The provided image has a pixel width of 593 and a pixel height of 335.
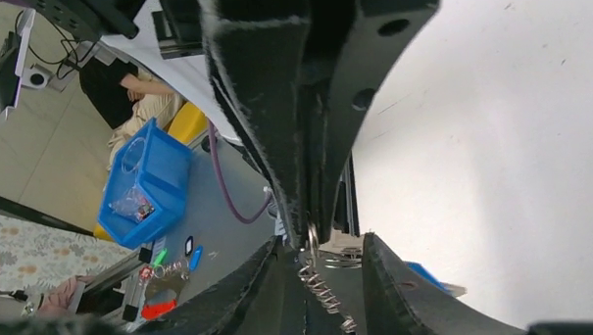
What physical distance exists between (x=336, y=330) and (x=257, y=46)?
0.415 metres

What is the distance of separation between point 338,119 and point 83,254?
2.661 meters

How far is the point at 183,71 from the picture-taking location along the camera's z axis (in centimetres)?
46.0

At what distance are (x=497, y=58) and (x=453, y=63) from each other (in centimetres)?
6.0

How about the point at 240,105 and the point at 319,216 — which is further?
the point at 319,216

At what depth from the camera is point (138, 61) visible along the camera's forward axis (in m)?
0.448

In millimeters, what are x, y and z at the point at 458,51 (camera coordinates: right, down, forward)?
(209, -149, 539)

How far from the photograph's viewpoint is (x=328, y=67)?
0.114 metres

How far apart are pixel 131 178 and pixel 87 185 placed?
197.6 centimetres

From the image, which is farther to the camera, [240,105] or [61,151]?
[61,151]

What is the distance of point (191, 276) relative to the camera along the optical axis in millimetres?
728

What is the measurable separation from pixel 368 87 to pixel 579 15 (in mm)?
440

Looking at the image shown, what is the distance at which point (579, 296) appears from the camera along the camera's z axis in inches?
11.99

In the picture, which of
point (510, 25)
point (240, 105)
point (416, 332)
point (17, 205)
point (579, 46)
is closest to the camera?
point (416, 332)

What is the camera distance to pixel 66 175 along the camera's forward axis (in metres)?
2.613

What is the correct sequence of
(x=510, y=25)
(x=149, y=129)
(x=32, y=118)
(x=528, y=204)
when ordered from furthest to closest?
(x=32, y=118) → (x=149, y=129) → (x=510, y=25) → (x=528, y=204)

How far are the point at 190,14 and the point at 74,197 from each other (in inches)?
110.97

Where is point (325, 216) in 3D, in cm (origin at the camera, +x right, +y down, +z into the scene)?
(1.2, 2.0, 16.6)

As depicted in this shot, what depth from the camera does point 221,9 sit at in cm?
8.6

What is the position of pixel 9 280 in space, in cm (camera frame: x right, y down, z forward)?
(-144.0, 57.3, 218.8)

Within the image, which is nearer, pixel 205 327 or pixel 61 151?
pixel 205 327

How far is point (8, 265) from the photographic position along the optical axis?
2210 millimetres

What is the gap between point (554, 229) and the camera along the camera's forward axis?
34.4 centimetres
